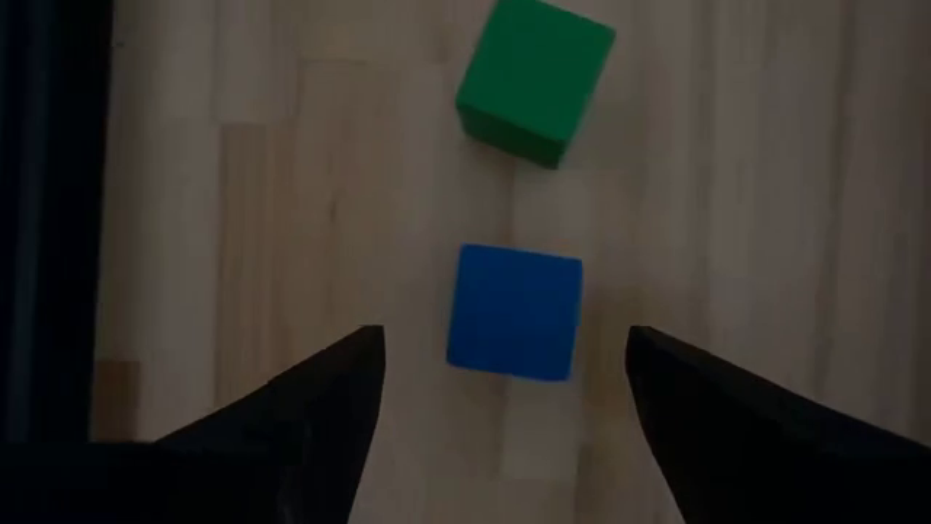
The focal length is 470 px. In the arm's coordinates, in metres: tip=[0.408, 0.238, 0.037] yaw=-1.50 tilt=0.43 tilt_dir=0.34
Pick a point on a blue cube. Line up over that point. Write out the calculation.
Blue cube: at (515, 310)
Spot straight below the gripper: (512, 348)
Gap right in the picture ≈ 0.001 m
Gap up in the picture ≈ 0.009 m
Picture right, in the arm's axes = (cos(yaw), sin(yaw)) = (cos(-1.50), sin(-1.50)) = (0.071, -0.997)
Picture up, in the arm's axes = (-sin(yaw), cos(yaw)) = (0.997, 0.071)
Move = gap right × picture right + gap up × picture up = 0.001 × (0.071, -0.997) + 0.009 × (0.997, 0.071) = (0.009, 0.000) m
Target = tip + move = (0.408, 0.238) + (0.009, 0.000) = (0.417, 0.238) m
Distance to move = √(0.009² + 0.000²) = 0.009 m
Lined up already (within 0.02 m)? 0.009 < 0.02, so yes
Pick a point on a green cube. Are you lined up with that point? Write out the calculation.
Green cube: at (534, 77)
Spot straight below the gripper: (512, 348)
Gap right in the picture ≈ 0.007 m
Gap up in the picture ≈ 0.064 m
Picture right, in the arm's axes = (cos(yaw), sin(yaw)) = (cos(-1.50), sin(-1.50)) = (0.071, -0.997)
Picture up, in the arm's axes = (-sin(yaw), cos(yaw)) = (0.997, 0.071)
Move = gap right × picture right + gap up × picture up = 0.007 × (0.071, -0.997) + 0.064 × (0.997, 0.071) = (0.064, -0.002) m
Target = tip + move = (0.408, 0.238) + (0.064, -0.002) = (0.472, 0.236) m
Distance to move = √(0.064² + (-0.002)²) = 0.064 m
Lined up (within 0.02 m)? 0.064 ≥ 0.02, so no
